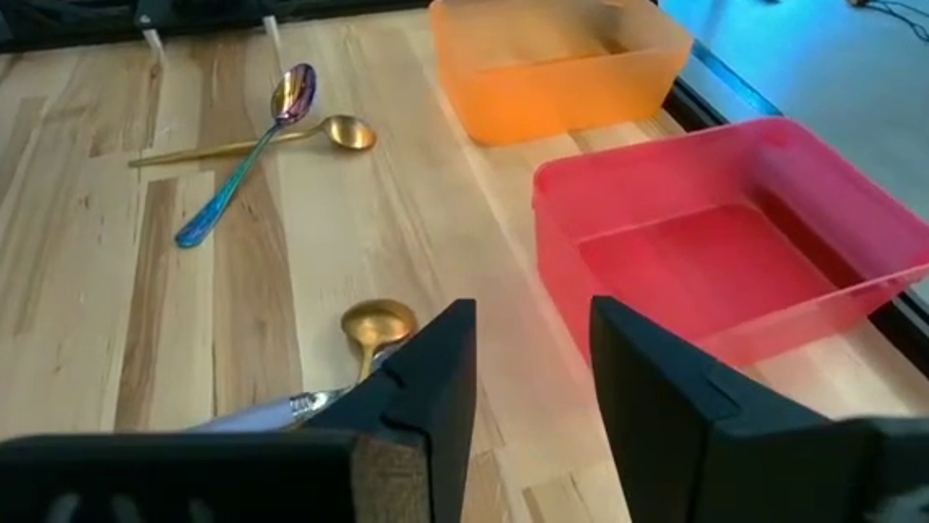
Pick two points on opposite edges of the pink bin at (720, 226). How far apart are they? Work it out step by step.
Real span ≈ 19.5 cm
Edge pixels: (545, 283), (908, 210)
Span in the image = sqrt((908 - 545)^2 + (283 - 210)^2) = 370 px
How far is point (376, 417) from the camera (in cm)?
6.0
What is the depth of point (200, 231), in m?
0.34
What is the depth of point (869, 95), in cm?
209.8
